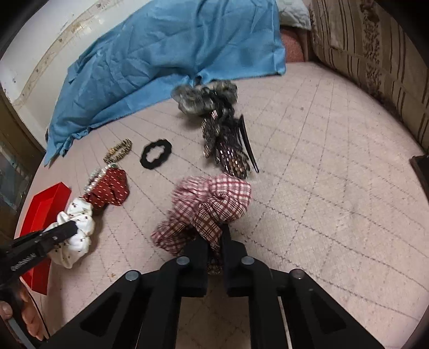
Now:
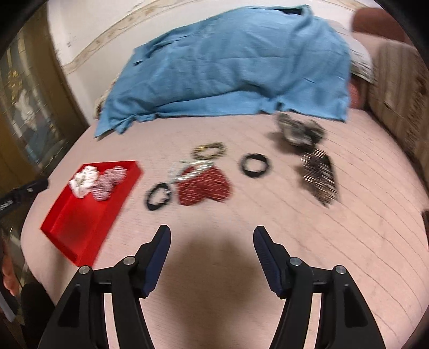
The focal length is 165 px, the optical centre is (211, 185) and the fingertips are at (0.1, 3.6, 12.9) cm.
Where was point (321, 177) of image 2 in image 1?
[222, 143]
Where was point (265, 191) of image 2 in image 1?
[161, 181]
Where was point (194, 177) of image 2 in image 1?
[94, 186]
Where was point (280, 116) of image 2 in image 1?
[177, 89]
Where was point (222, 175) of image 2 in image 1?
[120, 176]
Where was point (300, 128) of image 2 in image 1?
[200, 94]
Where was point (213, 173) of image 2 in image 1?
[110, 176]
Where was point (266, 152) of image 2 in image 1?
[170, 134]
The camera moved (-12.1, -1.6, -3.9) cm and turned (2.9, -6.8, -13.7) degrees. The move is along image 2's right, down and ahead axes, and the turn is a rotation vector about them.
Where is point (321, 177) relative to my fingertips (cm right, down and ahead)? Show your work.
Same point in image 1: (222, 143)
Lens distortion: too large to triangulate
Depth: about 19.9 cm
Right of the camera: about 15.8 cm
Down from the camera: about -1.2 cm
From the fingertips = (right, down, depth) - fingertips = (15.8, -1.2, 19.9) - (0.1, 3.6, 12.9) = (15.7, -4.8, 7.0) cm
Is that point where the fingertips would close? no
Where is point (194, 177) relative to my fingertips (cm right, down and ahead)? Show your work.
Same point in image 1: (94, 186)
Lens distortion: too large to triangulate
Depth: about 26.0 cm
Right of the camera = (x - centre x) * depth / focal length = (194 - 211) * 26.0 / 165 = -2.7 cm
Down from the camera = (y - centre y) * depth / focal length = (177 - 185) * 26.0 / 165 = -1.3 cm
From the fingertips = (right, down, depth) - fingertips = (-2.7, -1.3, 26.0) - (0.1, 3.6, 12.9) = (-2.8, -4.9, 13.1) cm
Is that point where the fingertips would close? no
